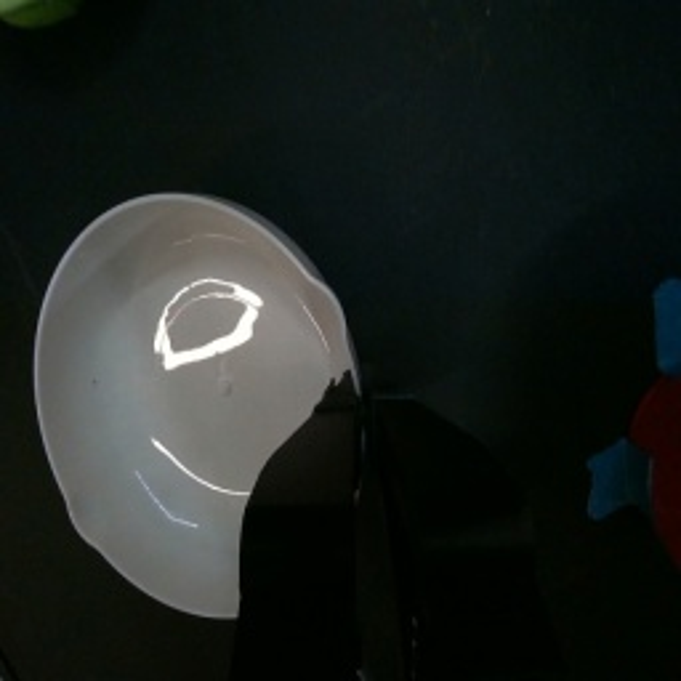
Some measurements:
Checking pixel <634, 91> against pixel <81, 615>, the farther from the camera turns out to be pixel <81, 615>.
The distance from the camera to pixel <615, 195> is 17 cm.
Pixel <496, 368> lies at roughly 18 cm from the camera.
From where the picture was taken, pixel <581, 530> is about 19 cm away.
From the viewpoint of this photo, pixel <645, 312> is 17 cm away.
The range from the camera to pixel <280, 158> is 17 cm.
